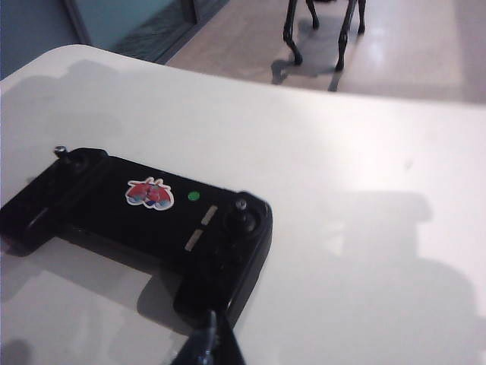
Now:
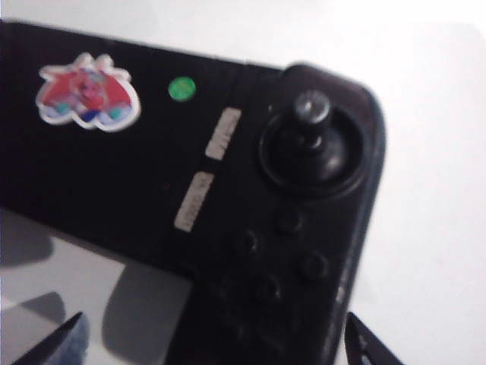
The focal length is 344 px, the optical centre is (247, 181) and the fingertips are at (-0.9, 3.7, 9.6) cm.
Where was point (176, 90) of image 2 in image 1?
[191, 196]
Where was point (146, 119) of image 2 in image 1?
[176, 207]
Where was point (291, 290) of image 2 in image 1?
[228, 266]
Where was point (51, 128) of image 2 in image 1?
[131, 206]
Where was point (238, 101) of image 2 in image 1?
[217, 203]
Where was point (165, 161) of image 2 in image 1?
[183, 224]
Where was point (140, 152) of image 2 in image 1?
[172, 219]
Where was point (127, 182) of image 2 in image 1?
[165, 231]
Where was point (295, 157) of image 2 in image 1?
[236, 222]
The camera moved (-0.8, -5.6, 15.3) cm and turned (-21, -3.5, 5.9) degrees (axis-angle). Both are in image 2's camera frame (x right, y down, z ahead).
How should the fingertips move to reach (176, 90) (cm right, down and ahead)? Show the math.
In image 1: (191, 196)
Lens distortion: small
Without the rotation = (191, 196) rotated by (21, 3.5, -5.9) degrees = (205, 72)
Shift in x = 205 − 176 = 29 px
Pixels from centre = 205 − 247 = -42 px
Depth = (focal length × move right − pixels from centre × move ahead) ÷ shift = (344 × (-0.8) − (-42) × 15.3) ÷ 29 = (-275.2 − (-642.6)) ÷ 29 = 367.4 ÷ 29 = 12.7 cm
Right of the camera = (x − centre x) × depth ÷ focal length = (176 − 247) × 12.7 ÷ 344 = -2.6 cm
Down from the camera = (y − centre y) × depth ÷ focal length = (90 − 181) × 12.7 ÷ 344 = -3.4 cm
From the fingertips = (right, down, depth) − fingertips = (-2.6, -3.4, 12.7) − (-0.9, 3.7, 9.6) = (-1.7, -7.1, 3.1) cm
Would the fingertips close on that exact spot? no
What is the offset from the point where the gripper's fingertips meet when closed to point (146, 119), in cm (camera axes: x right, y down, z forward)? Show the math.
In image 1: (176, 207)
Lens distortion: small
Without the rotation = (176, 207) rotated by (21, 3.5, -5.9) degrees = (192, 85)
Shift in x = 192 − 146 = 46 px
Pixels from centre = 192 − 247 = -55 px
Depth = (focal length × move right − pixels from centre × move ahead) ÷ shift = (344 × (-0.8) − (-55) × 15.3) ÷ 46 = (-275.2 − (-841.5)) ÷ 46 = 566.3 ÷ 46 = 12.3 cm
Right of the camera = (x − centre x) × depth ÷ focal length = (146 − 247) × 12.3 ÷ 344 = -3.6 cm
Down from the camera = (y − centre y) × depth ÷ focal length = (119 − 181) × 12.3 ÷ 344 = -2.2 cm
From the fingertips = (right, down, depth) − fingertips = (-3.6, -2.2, 12.3) − (-0.9, 3.7, 9.6) = (-2.7, -5.9, 2.7) cm
Would the fingertips close on that exact spot? no
